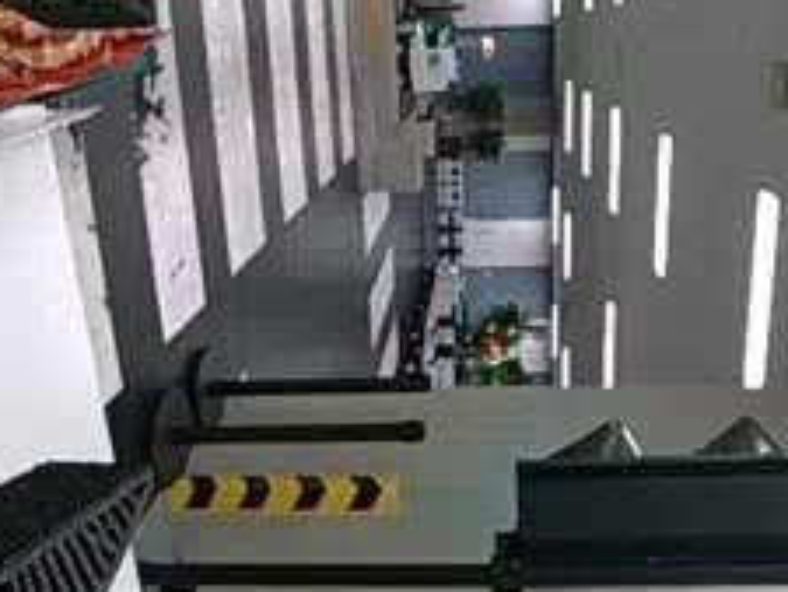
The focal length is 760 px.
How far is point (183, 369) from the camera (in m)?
2.774
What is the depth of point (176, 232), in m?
2.719
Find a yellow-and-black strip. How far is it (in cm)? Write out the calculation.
Location: (274, 495)
Edge pixels: (169, 495), (397, 495)
Size in pixels = 397 − 169 = 228 px
True size ≈ 77.8 cm
Depth = focal length × true size ÷ size in pixels = 760 × 77.8 ÷ 228 = 259.3 cm
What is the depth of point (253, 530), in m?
2.632
